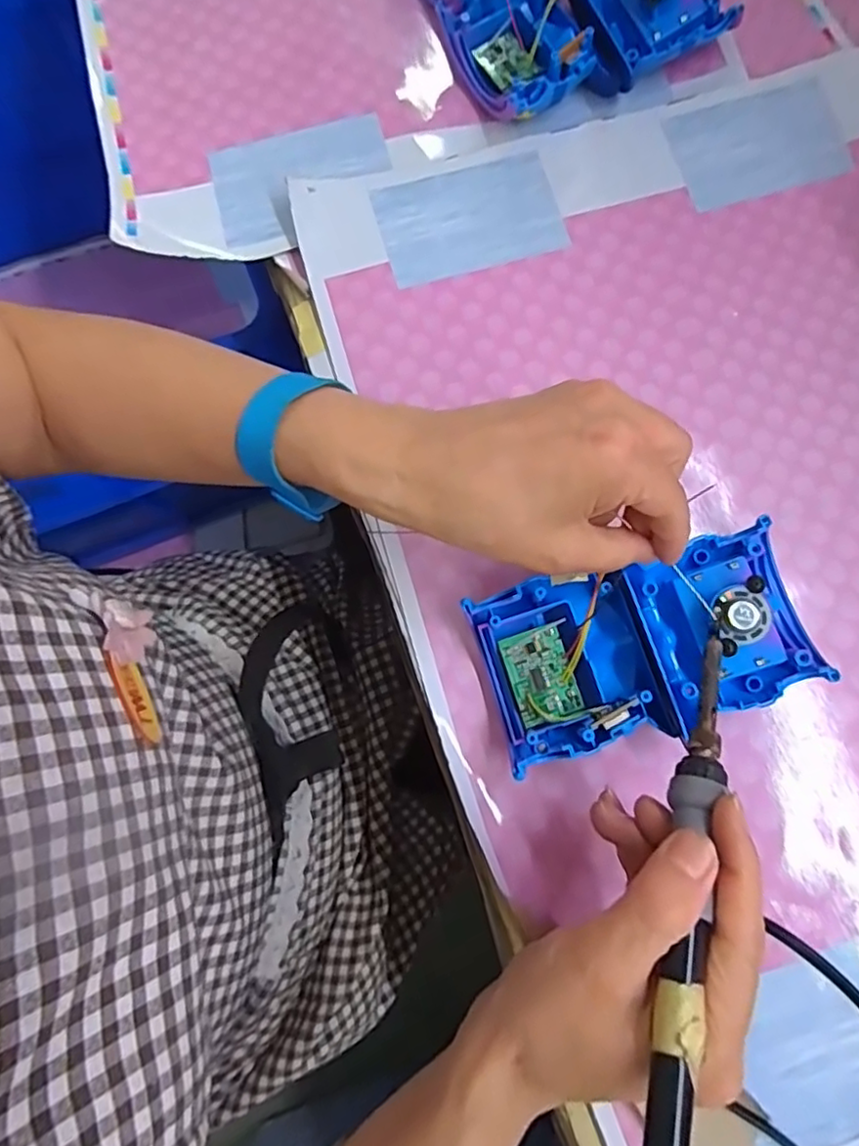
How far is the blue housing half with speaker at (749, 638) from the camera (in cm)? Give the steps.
Opposite edges: (693, 538), (759, 707)
Real size ≈ 9.0 cm
Size in the image = √((759 - 693)² + (707 - 538)²) = 181 px
Focal length ≈ 620 px
Depth = focal length × real size / size in the image = 620 × 9.0 / 181 = 30.8 cm
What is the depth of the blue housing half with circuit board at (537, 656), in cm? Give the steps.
Opposite edges: (534, 577), (590, 754)
Real size ≈ 9.0 cm
Size in the image = √((590 - 534)² + (754 - 577)²) = 186 px
Depth = focal length × real size / size in the image = 620 × 9.0 / 186 = 30.0 cm
